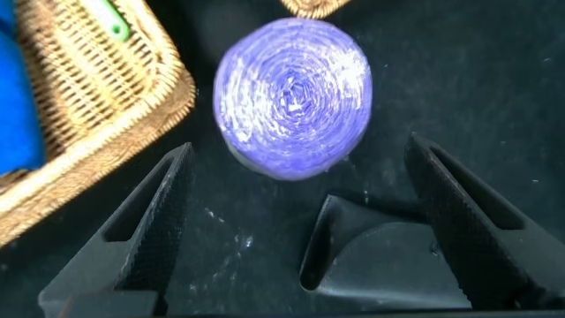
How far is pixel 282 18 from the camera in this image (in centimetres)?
22.2

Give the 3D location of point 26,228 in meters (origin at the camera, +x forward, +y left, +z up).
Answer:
(0.200, 0.177, -0.050)

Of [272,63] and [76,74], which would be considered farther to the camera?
[76,74]

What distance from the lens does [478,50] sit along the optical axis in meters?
0.24

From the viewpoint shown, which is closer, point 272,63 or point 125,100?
point 272,63

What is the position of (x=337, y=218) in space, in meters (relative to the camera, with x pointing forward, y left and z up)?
(0.213, -0.045, -0.045)

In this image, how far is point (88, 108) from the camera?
20.2 centimetres

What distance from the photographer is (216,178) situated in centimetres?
21.5

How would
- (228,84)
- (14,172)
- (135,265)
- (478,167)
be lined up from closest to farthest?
(135,265) → (228,84) → (14,172) → (478,167)

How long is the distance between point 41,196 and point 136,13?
0.375ft

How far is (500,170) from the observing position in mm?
246

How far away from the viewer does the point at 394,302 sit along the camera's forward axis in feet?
0.64

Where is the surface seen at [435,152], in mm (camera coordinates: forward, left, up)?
(108, -60, 2)

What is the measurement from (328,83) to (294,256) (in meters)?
0.15

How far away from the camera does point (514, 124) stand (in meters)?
0.25

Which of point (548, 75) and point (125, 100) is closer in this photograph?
point (125, 100)

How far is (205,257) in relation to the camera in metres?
0.21

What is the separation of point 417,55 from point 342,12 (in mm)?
72

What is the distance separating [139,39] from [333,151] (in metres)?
0.18

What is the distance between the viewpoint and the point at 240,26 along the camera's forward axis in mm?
219

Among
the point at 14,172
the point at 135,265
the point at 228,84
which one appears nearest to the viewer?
the point at 135,265

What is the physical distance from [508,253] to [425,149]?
0.05 metres

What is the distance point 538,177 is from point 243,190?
26.1 cm
